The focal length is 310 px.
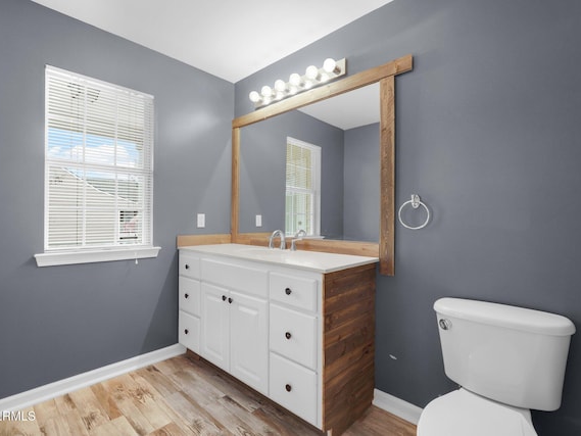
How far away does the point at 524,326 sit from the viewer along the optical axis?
1.22 m

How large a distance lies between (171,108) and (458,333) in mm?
2364

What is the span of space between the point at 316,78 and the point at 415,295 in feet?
4.86

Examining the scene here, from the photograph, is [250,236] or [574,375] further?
[250,236]

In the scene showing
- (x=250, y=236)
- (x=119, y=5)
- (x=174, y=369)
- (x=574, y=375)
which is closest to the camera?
(x=574, y=375)

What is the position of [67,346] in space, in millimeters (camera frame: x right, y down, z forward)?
(-1398, 808, 1923)

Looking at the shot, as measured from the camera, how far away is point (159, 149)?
7.62 feet

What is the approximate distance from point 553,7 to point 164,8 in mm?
1947

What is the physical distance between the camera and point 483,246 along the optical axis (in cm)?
149

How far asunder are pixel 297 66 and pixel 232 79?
732 mm

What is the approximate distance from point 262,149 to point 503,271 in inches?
71.8

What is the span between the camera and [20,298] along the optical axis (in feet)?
5.75

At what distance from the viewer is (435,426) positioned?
109 cm

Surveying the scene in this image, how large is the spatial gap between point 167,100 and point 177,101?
75 millimetres

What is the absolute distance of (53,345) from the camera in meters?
1.87

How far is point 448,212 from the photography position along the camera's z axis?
5.23ft

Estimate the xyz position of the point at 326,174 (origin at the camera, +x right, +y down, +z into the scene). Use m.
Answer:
(0.24, -0.30, 2.12)

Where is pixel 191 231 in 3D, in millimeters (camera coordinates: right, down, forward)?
(-805, 108, 2515)

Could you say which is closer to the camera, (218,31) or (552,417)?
(552,417)

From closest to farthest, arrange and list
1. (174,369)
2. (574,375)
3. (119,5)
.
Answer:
(574,375) < (119,5) < (174,369)

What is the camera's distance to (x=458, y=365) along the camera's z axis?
4.55 feet

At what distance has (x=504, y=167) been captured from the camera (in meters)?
1.44

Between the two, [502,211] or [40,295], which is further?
[40,295]
